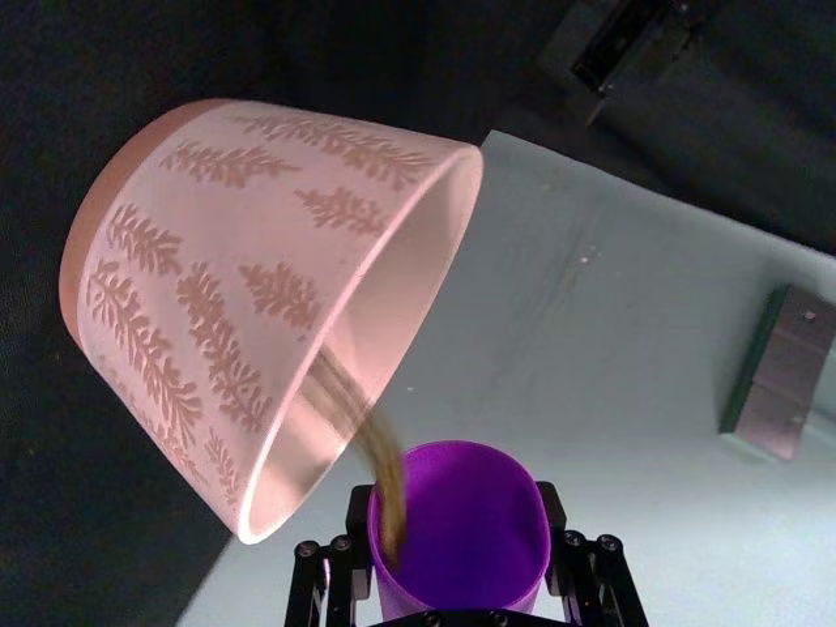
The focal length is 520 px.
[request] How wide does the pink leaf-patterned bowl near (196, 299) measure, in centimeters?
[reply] 9.2 centimeters
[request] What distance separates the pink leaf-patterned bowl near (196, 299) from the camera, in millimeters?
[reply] 107 millimeters
